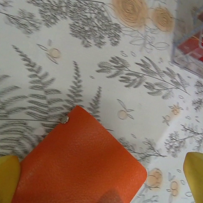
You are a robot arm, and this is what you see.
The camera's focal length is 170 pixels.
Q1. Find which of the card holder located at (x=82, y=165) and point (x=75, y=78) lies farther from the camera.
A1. Point (x=75, y=78)

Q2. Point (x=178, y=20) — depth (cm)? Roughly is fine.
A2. Approx. 19 centimetres

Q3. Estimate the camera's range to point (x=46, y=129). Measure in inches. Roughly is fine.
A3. Approx. 5 inches

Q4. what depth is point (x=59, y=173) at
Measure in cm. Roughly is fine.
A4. Approx. 10 centimetres

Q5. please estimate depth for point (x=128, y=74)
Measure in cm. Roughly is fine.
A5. Approx. 15 centimetres

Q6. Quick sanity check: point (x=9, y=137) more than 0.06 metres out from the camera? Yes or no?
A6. Yes

